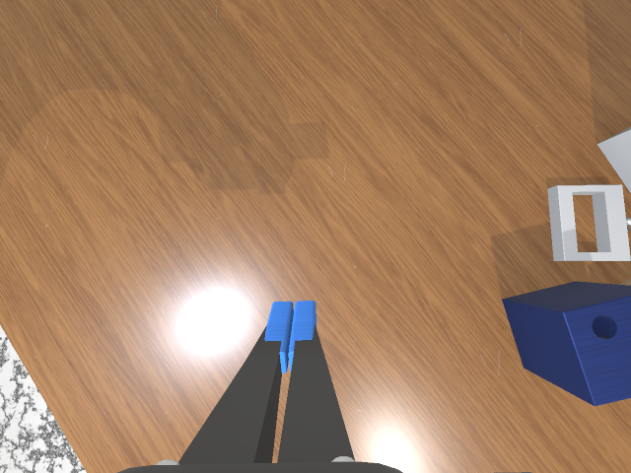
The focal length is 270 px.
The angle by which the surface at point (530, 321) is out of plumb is 0°.
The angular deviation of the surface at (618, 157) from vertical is 0°.
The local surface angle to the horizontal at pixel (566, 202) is 0°.
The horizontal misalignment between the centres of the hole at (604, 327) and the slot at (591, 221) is 8 cm.
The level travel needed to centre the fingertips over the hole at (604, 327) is 18 cm.
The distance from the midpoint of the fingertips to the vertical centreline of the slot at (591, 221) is 23 cm.
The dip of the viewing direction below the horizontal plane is 84°.
